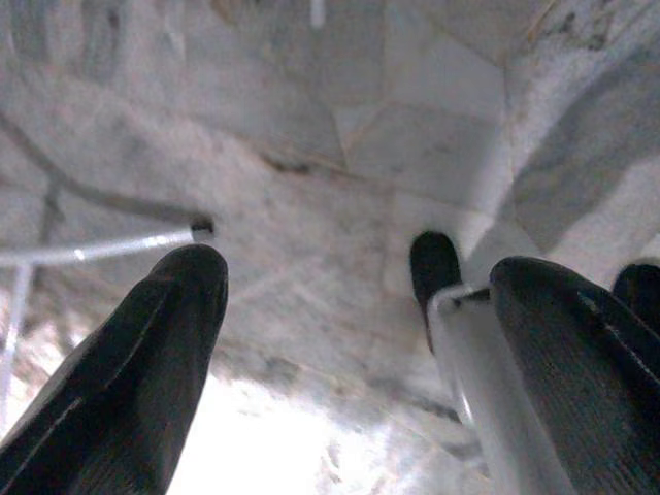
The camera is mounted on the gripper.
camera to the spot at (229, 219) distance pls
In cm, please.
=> around 65.6 cm
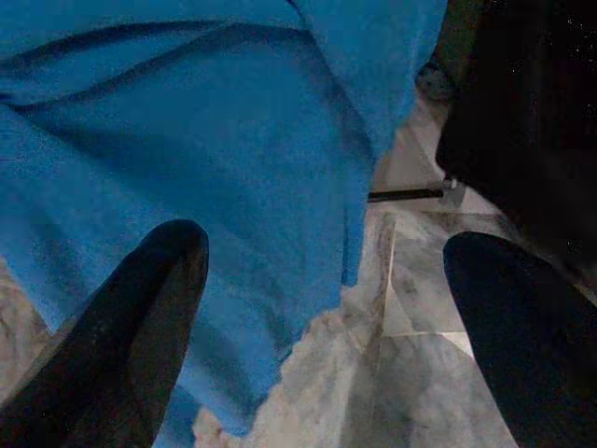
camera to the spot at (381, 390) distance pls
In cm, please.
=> around 68.6 cm
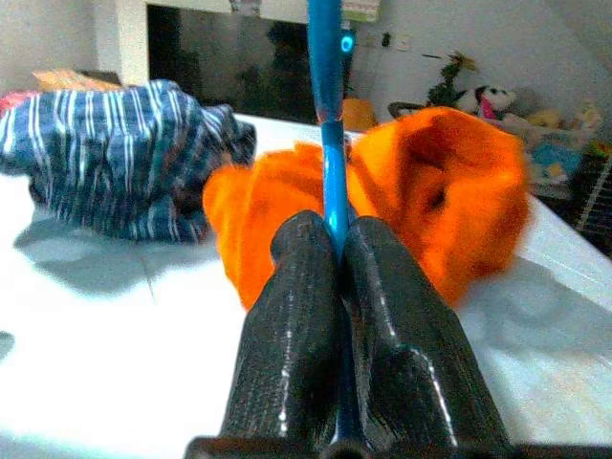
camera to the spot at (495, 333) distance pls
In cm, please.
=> around 29.1 cm
